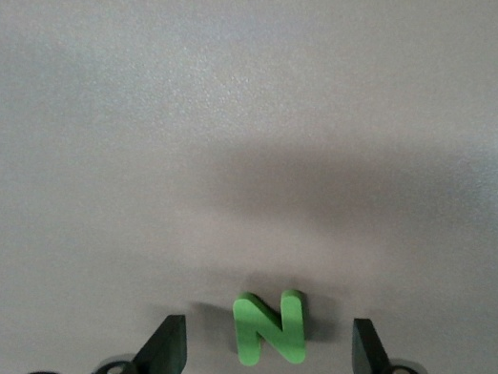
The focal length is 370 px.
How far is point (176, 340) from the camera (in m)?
0.143
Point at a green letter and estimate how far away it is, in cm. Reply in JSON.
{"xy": [256, 322], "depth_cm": 15.9}
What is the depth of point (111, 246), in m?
0.161
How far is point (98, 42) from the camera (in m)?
0.146
